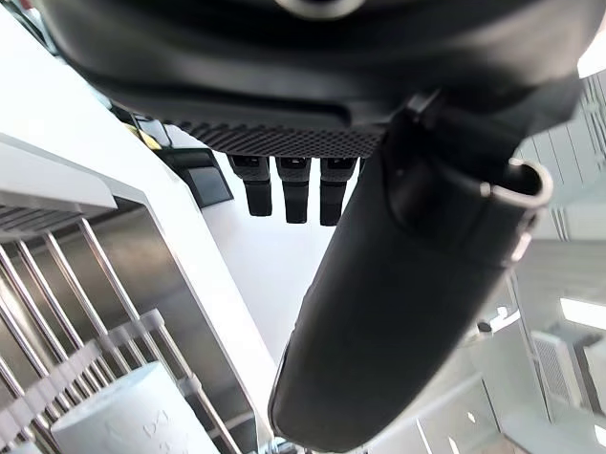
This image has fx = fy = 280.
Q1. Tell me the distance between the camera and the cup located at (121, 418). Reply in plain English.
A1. Estimated at 19.7 centimetres.

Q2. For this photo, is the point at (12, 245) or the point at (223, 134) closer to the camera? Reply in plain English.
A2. Going with the point at (223, 134).

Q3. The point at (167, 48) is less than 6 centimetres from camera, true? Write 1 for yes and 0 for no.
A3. 1

